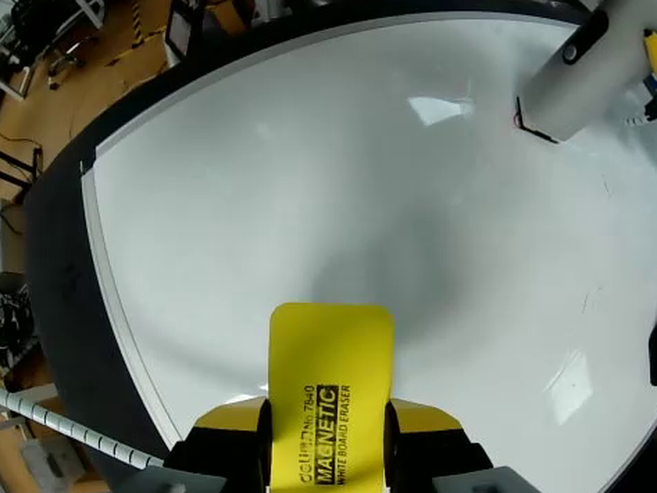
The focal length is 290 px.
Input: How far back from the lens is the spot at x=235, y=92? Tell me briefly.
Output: Roughly 0.206 metres from the viewpoint.
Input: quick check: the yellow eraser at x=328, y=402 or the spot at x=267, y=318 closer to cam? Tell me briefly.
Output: the yellow eraser at x=328, y=402
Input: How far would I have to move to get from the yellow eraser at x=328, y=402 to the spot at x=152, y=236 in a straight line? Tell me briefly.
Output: ~0.169 metres
